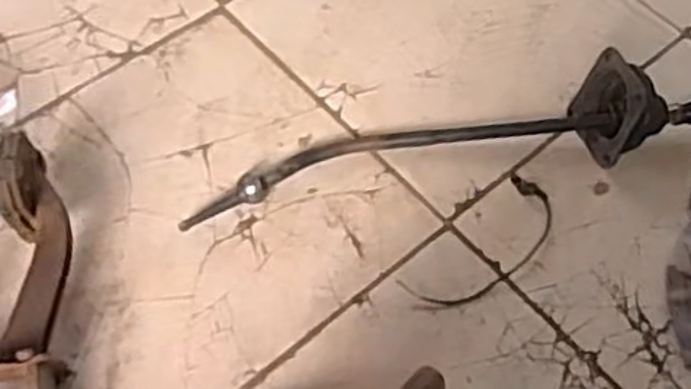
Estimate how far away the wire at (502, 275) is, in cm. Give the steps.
Endpoints: (538, 184), (430, 311)
True size ~ 17.4 cm
Size in pixels = sqrt((538 - 430)**2 + (311 - 184)**2) = 167 px
Focal length ~ 870 px
Depth = focal length * true size / size in pixels = 870 * 17.4 / 167 = 90.6 cm
